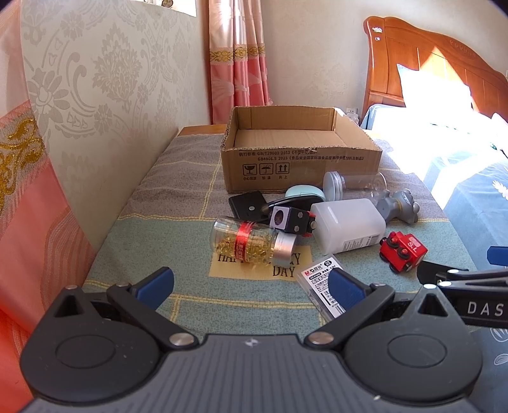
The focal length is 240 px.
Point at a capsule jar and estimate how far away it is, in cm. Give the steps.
Location: (250, 241)
Edges: (210, 233), (293, 252)
Span in pixels = sqrt((293 - 210)^2 + (252 - 233)^2) = 85 px
Physical span ≈ 9.3 cm
Depth = focal length * physical span / span in pixels = 240 * 9.3 / 85 = 26.3 cm
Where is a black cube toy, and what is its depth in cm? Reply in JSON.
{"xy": [290, 219], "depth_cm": 25.3}
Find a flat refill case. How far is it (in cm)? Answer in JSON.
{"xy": [320, 279], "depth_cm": 23.8}
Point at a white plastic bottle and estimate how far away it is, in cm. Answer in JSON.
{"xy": [347, 224], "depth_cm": 25.6}
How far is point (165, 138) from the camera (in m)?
0.532
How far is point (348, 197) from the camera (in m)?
0.347
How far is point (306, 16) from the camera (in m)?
1.054
